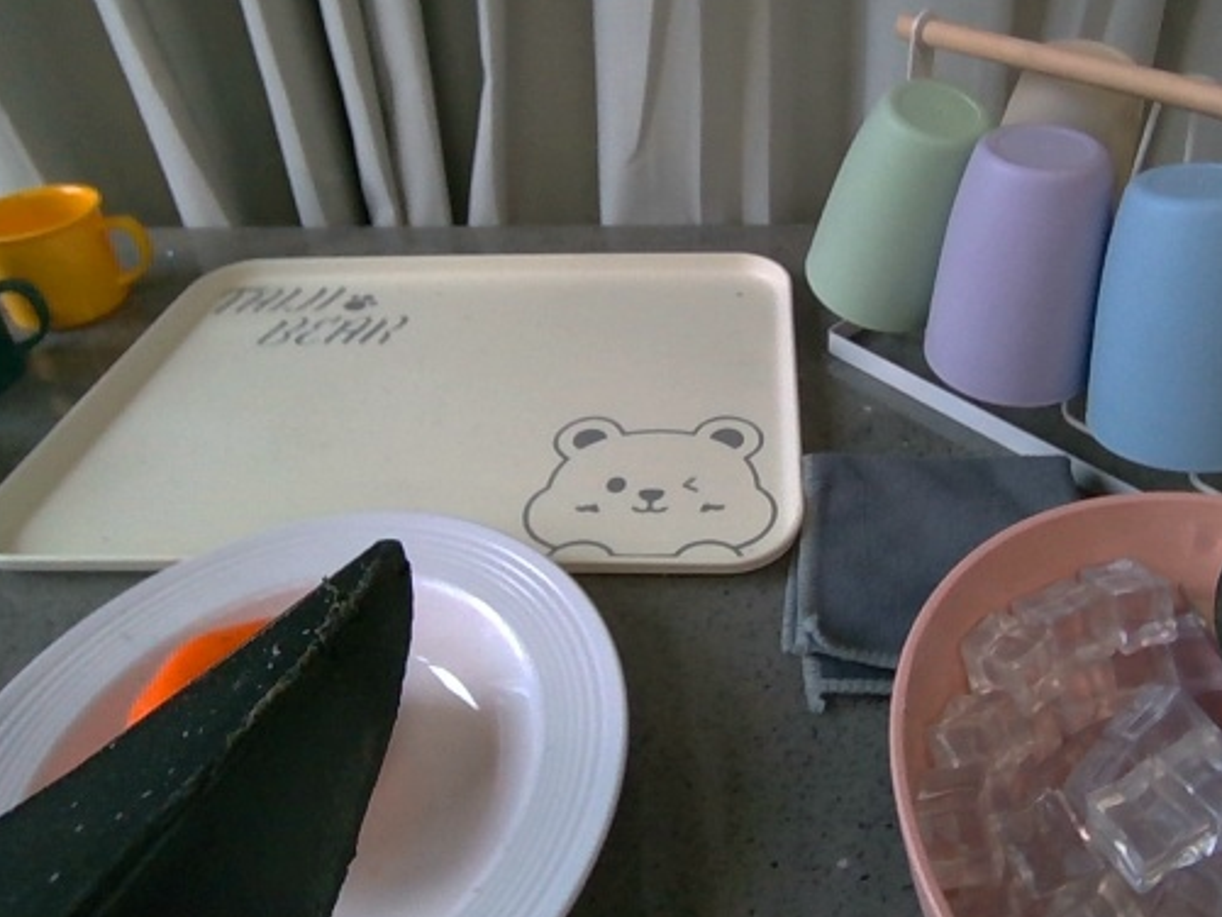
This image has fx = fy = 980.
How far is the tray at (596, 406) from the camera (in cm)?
51.4
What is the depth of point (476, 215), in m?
0.70
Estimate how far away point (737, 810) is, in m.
0.33
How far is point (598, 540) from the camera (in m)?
0.43
